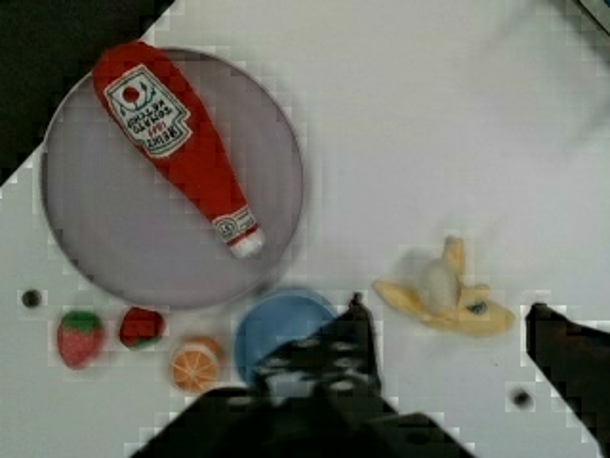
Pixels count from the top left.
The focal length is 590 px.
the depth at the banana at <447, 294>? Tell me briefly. The banana at <447, 294> has a depth from the camera of 56.6 cm.
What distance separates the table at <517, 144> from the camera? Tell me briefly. The distance from the camera to the table at <517, 144> is 57.3 cm.
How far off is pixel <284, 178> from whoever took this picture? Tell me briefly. Relative to the camera, pixel <284, 178> sits at a depth of 58.3 cm.
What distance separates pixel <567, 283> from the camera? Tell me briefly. Looking through the camera, pixel <567, 283> is about 57.2 cm away.
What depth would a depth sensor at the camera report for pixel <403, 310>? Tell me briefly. Measured from the camera, pixel <403, 310> is 58.1 cm away.
